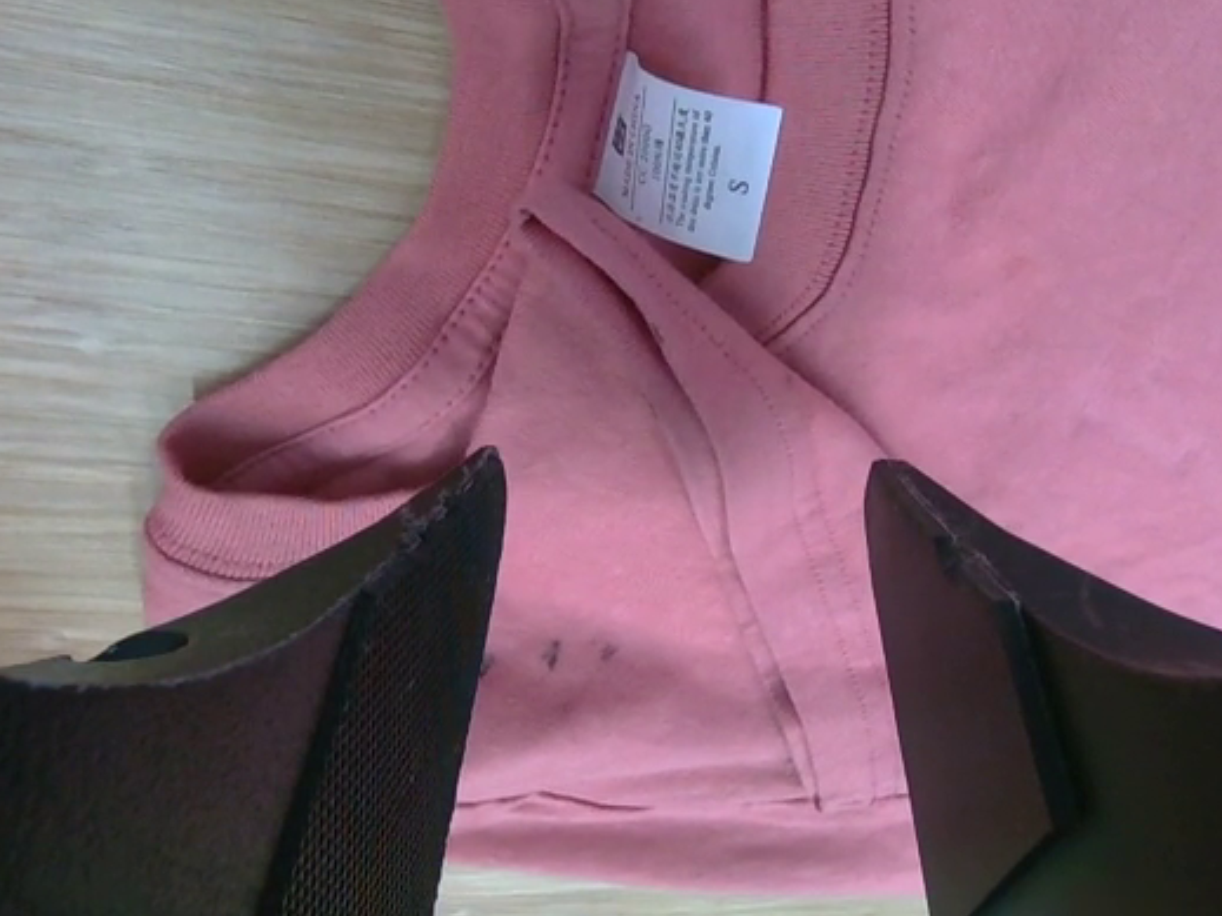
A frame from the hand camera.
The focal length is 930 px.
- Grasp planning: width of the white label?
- 29 millimetres
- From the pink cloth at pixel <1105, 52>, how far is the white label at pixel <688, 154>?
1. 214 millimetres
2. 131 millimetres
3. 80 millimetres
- 3.
